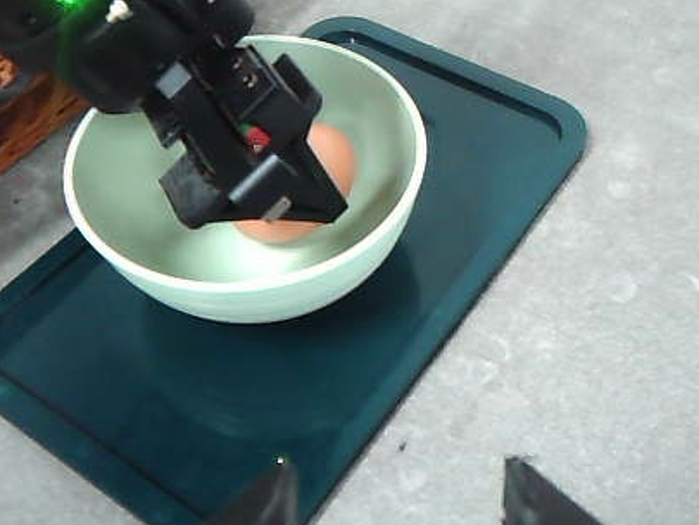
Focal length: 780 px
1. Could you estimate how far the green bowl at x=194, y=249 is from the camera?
332 mm
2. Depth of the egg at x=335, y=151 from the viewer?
329 mm
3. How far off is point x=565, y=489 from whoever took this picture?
275 mm
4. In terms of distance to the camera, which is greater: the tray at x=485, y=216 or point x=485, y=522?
The tray at x=485, y=216
